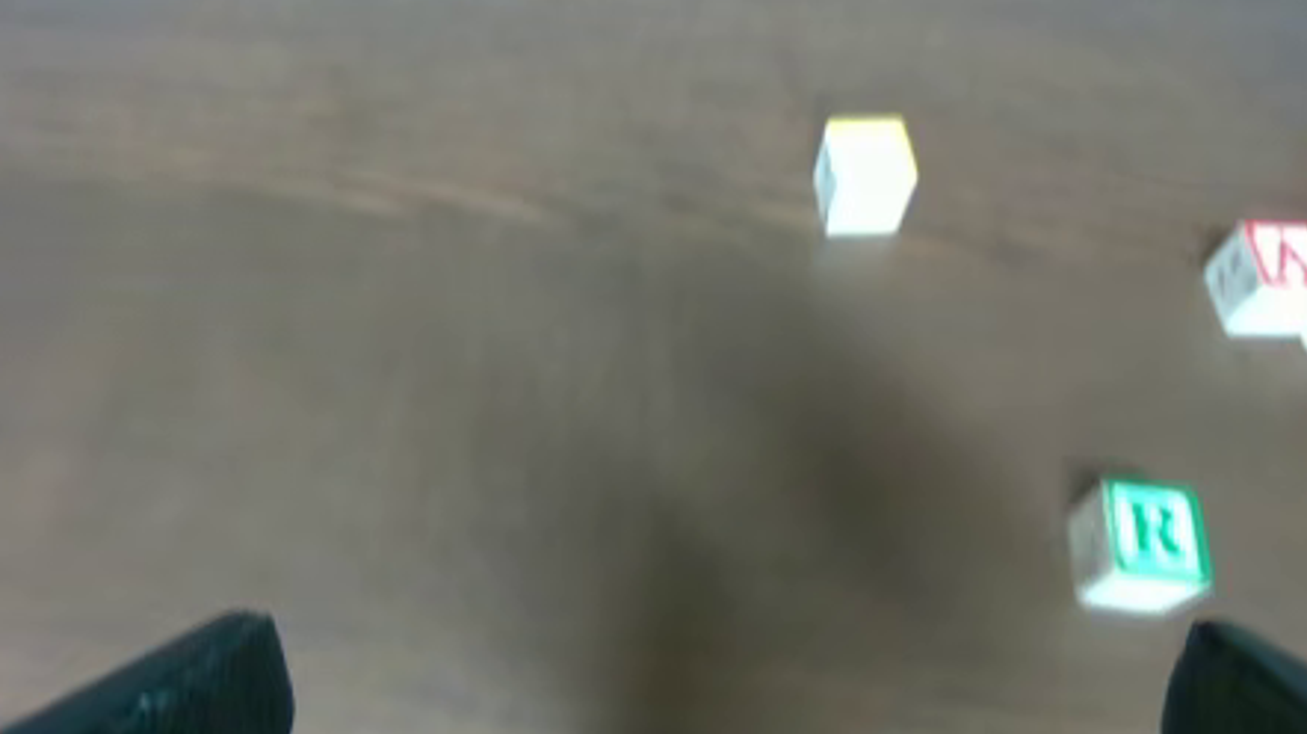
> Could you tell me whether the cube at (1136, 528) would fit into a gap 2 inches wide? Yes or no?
yes
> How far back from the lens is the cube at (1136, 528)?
about 11.2 inches
